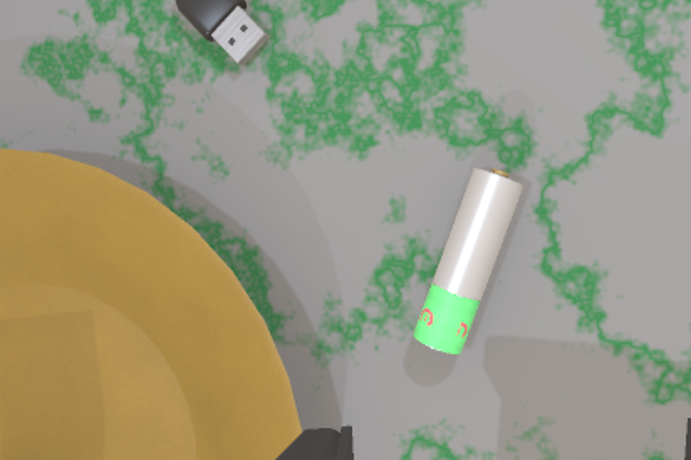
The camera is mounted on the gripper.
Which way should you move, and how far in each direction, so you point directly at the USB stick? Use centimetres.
7.5 cm left and 7.6 cm up should do it.
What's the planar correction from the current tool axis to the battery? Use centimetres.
0.4 cm left and 1.1 cm up should do it.
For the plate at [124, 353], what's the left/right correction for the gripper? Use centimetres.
10.7 cm left.
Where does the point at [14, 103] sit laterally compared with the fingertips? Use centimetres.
I'd say 14.6 cm left.
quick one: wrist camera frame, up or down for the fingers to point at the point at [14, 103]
I'd say up.
